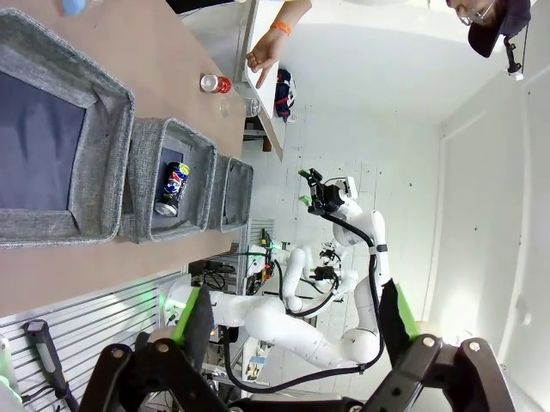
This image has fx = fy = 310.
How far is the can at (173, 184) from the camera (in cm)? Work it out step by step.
Real size ≈ 12.0 cm
Edges: (164, 216), (180, 163)
Apparent size = sqrt((180 - 164)^2 + (216 - 163)^2) = 55 px
Distance from the camera = focal length * real size / apparent size = 310 * 12.0 / 55 = 67.6 cm
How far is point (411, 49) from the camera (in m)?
2.035
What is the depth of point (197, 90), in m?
0.775
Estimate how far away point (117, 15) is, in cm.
40.8
